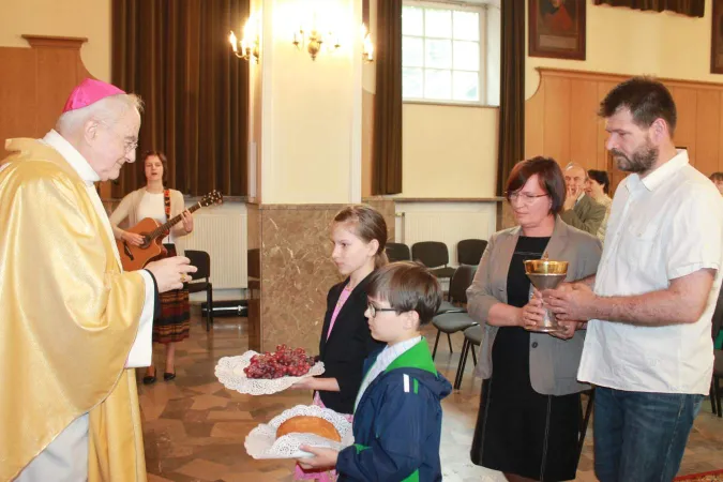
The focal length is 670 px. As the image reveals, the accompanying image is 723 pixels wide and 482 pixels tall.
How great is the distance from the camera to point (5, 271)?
6.49 feet

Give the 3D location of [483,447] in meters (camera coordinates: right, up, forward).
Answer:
(0.51, -0.86, 2.83)

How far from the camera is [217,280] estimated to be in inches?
355

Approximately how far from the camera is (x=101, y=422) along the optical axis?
2.19 meters

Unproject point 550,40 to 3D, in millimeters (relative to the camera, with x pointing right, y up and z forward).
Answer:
(2901, 3090, 10383)

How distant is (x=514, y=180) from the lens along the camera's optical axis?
9.21 feet

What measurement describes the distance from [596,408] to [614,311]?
1.44 feet

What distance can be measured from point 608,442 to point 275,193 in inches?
169

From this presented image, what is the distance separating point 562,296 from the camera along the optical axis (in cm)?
235

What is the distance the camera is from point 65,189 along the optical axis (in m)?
2.07

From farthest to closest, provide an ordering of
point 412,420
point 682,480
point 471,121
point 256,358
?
point 471,121
point 682,480
point 256,358
point 412,420

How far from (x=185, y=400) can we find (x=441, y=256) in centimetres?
505

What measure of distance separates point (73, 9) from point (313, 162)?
4.26 meters

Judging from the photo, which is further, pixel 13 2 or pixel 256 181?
pixel 13 2

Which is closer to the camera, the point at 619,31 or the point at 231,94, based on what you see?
the point at 231,94

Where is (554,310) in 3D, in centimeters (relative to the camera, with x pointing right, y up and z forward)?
(69, -25, 241)

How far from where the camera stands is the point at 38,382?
2.01 meters

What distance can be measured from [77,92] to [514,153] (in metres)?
8.61

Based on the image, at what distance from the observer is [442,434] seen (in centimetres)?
461

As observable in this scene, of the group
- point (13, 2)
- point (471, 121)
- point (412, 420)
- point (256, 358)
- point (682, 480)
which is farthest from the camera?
point (471, 121)

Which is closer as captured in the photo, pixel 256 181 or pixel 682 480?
pixel 682 480

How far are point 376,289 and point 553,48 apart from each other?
9.39 metres

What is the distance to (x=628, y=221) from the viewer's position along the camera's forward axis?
236 cm
